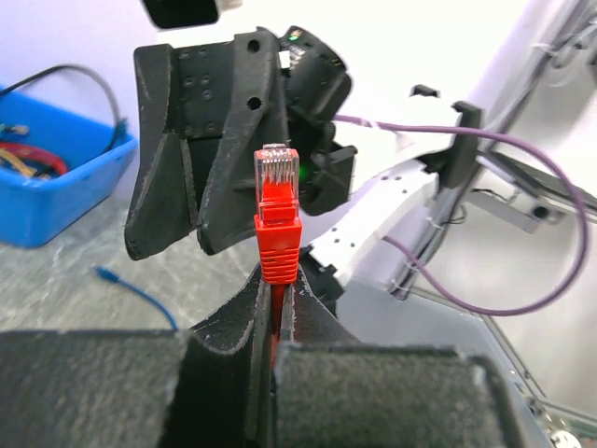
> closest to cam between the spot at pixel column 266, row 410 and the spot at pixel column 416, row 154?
The spot at pixel column 266, row 410.
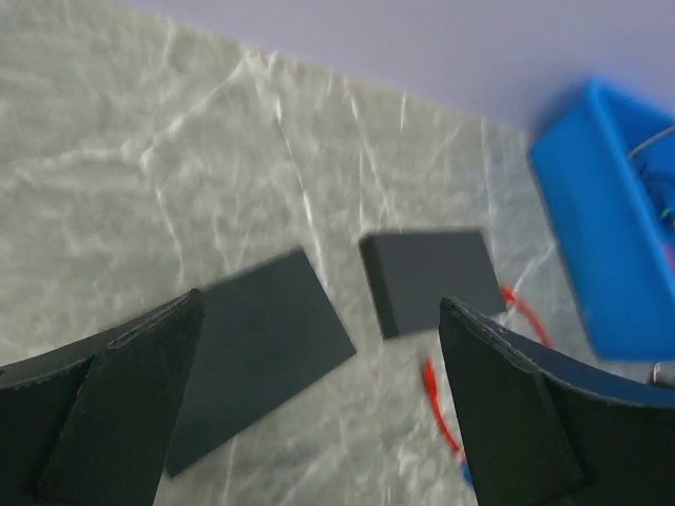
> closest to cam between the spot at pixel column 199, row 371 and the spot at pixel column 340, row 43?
The spot at pixel column 199, row 371.
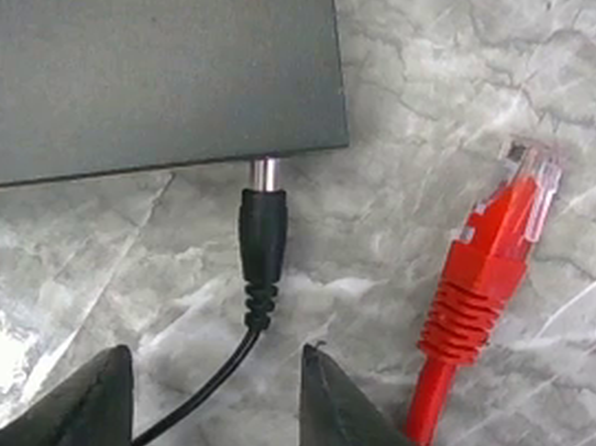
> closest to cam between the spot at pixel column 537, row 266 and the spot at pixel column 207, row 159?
The spot at pixel column 207, row 159.
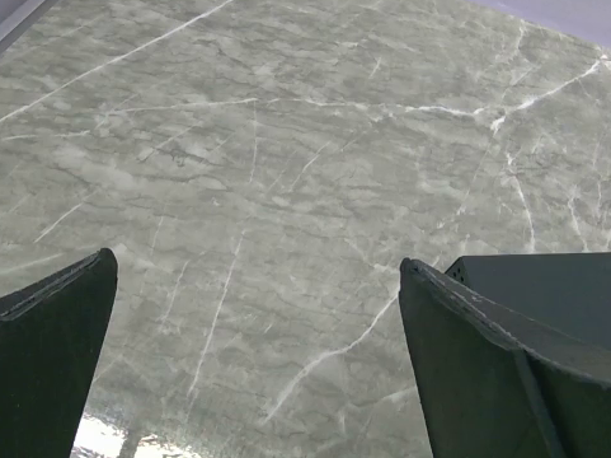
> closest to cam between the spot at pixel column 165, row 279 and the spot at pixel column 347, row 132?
The spot at pixel column 165, row 279.
